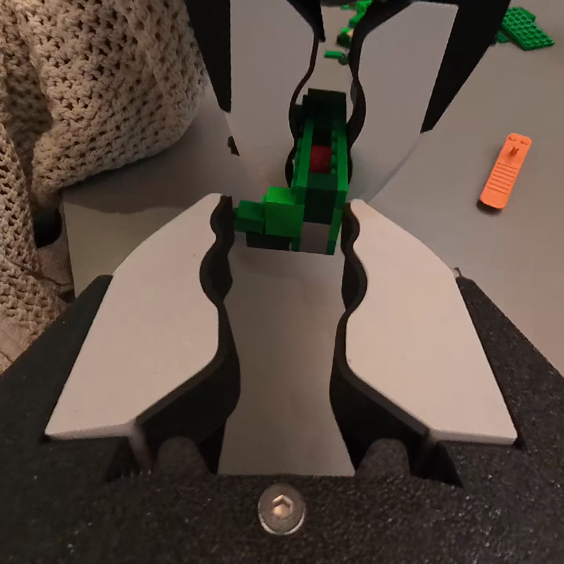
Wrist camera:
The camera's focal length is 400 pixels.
**Please tell me the depth of the side brick at <282, 204> as seen from the camera. Report lengths in cm. No need to be exact.**
13

**How far from the camera would you say the spot at <541, 245> is? Report lengths in cm. No need to be exact.**
23

**The build at <317, 209> — depth? Report lengths in cm. No need to be exact.**
13

**depth check: the spot at <142, 27> vs the orange brick separator at <503, 178>, which is farther**
orange brick separator at <503, 178>

**How far apart, point to point, are the side brick at <282, 204> and the spot at <527, 27>? Report lengths in cm. No need to be exact.**
40

**depth of the spot at <527, 27>
Report lengths in cm. No need to be exact.**
36

